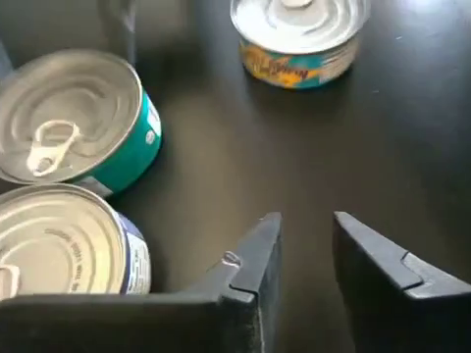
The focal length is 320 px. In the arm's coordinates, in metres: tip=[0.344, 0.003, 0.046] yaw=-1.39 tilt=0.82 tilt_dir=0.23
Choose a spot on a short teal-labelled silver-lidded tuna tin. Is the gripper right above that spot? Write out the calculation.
Short teal-labelled silver-lidded tuna tin: pixel (67, 127)
Going straight down, the gripper lands at: (309, 265)
Offset right in the image ~ -0.124 m
Offset up in the image ~ 0.062 m
Image right, in the arm's axes = (cos(yaw), sin(yaw)) = (cos(-1.39), sin(-1.39)) = (0.180, -0.984)
Image up, in the arm's axes = (-sin(yaw), cos(yaw)) = (0.984, 0.180)
Move = offset right * image right + offset up * image up = -0.124 * (0.180, -0.984) + 0.062 * (0.984, 0.180) = (0.039, 0.133) m
New position = tip + move = (0.344, 0.003) + (0.039, 0.133) = (0.383, 0.136) m
Distance to move = sqrt(0.039**2 + 0.133**2) = 0.139 m
Lined up (within 0.02 m)? 0.139 >= 0.02, so no
